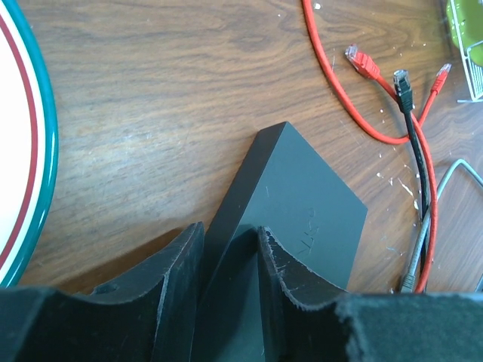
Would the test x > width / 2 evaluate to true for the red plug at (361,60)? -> yes
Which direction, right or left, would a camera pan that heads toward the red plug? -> right
